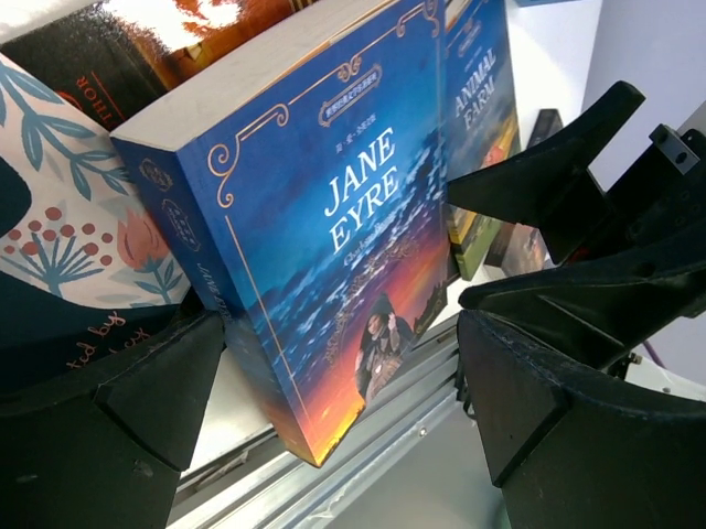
the surface at (x=354, y=477) to the surface at (x=290, y=21) dist: 31.6 cm
the surface at (x=640, y=309) to the surface at (x=551, y=183) dist: 10.4 cm
the surface at (x=562, y=136) to the surface at (x=205, y=204) dist: 23.1 cm
nearer the camera, the surface at (x=640, y=309) or the surface at (x=562, y=136): The surface at (x=640, y=309)
the surface at (x=551, y=183) camera range: 27.4 cm
the surface at (x=205, y=204) camera depth: 10.9 cm
range to the surface at (x=354, y=477): 34.0 cm
